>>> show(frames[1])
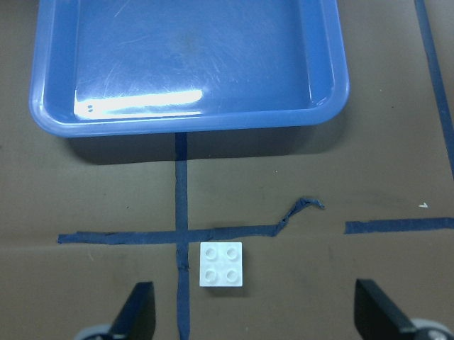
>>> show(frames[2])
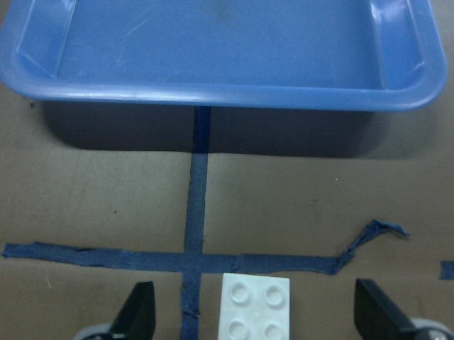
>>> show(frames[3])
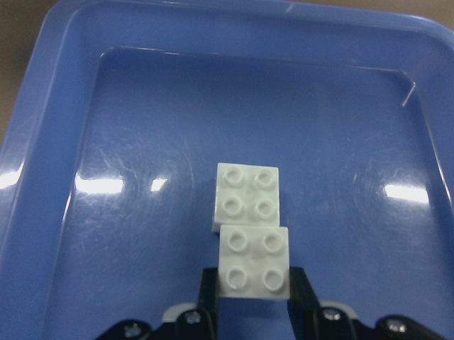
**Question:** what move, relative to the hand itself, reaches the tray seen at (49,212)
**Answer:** left by 100 mm, then up by 36 mm, then forward by 7 mm

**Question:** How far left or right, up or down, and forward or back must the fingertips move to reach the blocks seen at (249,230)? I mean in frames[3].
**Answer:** left by 1 mm, then up by 29 mm, then forward by 1 mm

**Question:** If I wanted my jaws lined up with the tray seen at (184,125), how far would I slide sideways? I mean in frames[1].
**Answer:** left by 46 mm

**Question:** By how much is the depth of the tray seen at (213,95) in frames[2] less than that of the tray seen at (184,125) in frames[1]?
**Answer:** 83 mm

